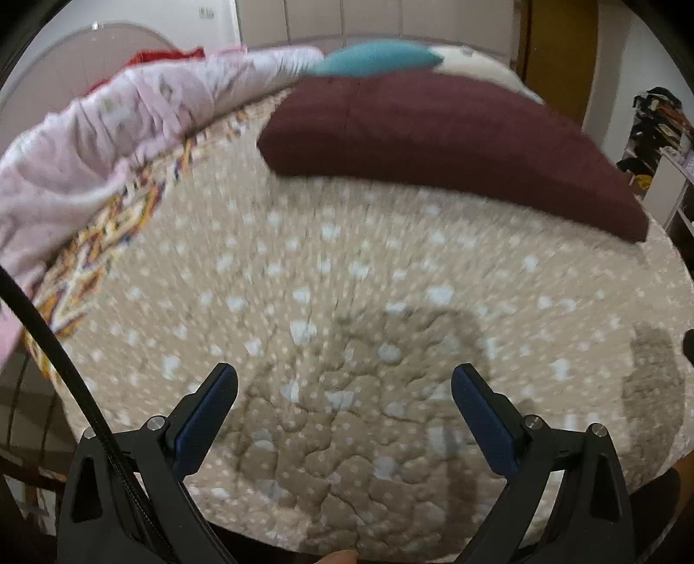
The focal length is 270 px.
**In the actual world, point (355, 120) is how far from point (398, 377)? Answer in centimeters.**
23.0

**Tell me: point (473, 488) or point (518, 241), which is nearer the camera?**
point (473, 488)

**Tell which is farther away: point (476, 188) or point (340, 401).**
point (476, 188)

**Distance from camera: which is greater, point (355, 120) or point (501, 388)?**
point (355, 120)

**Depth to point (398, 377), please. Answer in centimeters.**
13.8

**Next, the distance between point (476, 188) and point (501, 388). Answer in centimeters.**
19.6

